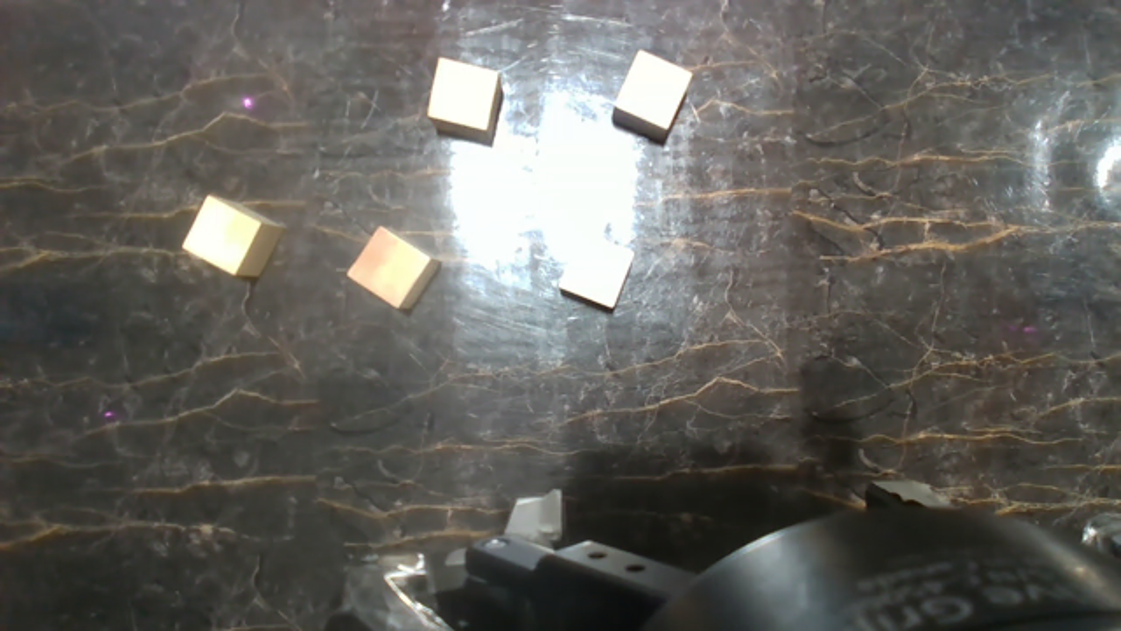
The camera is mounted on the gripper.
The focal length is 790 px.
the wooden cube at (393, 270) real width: 0.03 m
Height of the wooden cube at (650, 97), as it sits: 0.03 m
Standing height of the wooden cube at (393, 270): 0.03 m
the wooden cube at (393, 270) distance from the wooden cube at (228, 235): 0.08 m
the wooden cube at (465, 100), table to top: 0.03 m
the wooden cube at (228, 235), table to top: 0.03 m
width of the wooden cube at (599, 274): 0.03 m
